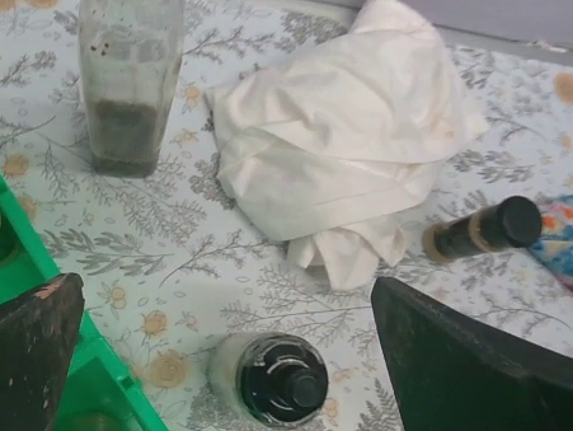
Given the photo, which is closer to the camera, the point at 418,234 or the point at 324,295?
the point at 324,295

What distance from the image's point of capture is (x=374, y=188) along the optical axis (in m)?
0.417

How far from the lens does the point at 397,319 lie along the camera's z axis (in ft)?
0.437

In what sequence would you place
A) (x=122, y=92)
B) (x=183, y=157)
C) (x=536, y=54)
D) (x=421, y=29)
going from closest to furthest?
(x=122, y=92) → (x=183, y=157) → (x=421, y=29) → (x=536, y=54)

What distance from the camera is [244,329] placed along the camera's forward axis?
41.8 centimetres

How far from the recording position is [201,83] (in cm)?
45.9

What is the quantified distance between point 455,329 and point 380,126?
0.344m

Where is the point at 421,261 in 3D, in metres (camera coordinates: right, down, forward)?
(0.127, 0.044, 0.489)

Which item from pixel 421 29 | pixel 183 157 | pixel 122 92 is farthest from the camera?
pixel 421 29

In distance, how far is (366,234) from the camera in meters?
0.414

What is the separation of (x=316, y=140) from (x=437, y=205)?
0.540 feet

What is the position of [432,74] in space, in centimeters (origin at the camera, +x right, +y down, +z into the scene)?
(13.3, -12.9, 47.7)

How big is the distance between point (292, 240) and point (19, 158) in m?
0.237

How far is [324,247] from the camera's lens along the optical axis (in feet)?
1.328

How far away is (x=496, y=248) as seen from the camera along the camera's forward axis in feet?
1.391

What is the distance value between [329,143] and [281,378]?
198 mm

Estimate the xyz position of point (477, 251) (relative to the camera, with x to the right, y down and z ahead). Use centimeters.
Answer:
(16.0, 3.0, 44.0)

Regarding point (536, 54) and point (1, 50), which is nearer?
point (1, 50)

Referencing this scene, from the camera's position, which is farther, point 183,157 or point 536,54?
point 536,54

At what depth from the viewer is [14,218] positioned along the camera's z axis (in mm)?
308

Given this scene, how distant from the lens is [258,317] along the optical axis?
42.5cm

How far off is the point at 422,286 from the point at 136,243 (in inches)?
10.53

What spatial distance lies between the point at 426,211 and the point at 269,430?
254mm
